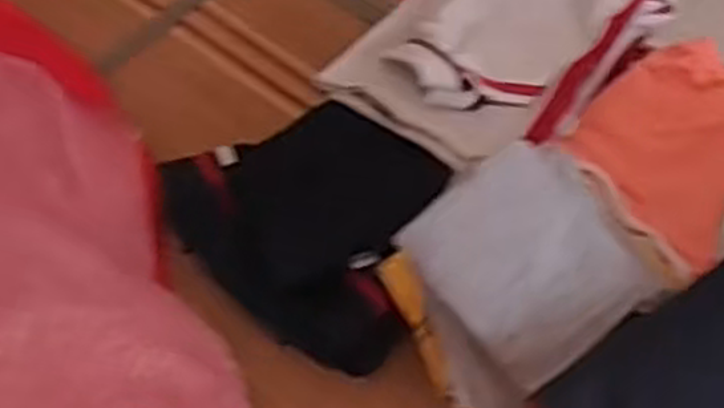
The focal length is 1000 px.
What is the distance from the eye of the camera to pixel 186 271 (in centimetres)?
88.0

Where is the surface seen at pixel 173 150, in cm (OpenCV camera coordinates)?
(-17.0, -4.9, 94.3)

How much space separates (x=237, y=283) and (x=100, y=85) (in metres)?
0.27

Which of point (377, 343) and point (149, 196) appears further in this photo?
point (149, 196)

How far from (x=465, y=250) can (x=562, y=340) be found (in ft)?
0.30

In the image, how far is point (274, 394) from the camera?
0.82 metres

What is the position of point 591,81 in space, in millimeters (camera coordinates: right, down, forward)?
(215, -114, 918)

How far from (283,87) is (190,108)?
0.09 meters

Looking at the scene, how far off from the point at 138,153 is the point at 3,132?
0.430 ft

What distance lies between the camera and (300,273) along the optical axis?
0.83m

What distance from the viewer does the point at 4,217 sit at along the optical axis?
896 mm

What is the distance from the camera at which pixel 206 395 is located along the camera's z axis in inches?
29.35

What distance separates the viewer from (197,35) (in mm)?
1028

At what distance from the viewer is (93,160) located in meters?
0.94

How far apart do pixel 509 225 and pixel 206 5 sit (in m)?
0.52

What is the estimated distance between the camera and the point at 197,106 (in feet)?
3.19

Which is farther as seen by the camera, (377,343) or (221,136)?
(221,136)

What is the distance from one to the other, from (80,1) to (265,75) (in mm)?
232

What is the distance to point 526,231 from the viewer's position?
661 millimetres

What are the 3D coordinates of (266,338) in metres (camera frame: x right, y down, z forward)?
(-0.076, 0.109, 0.838)
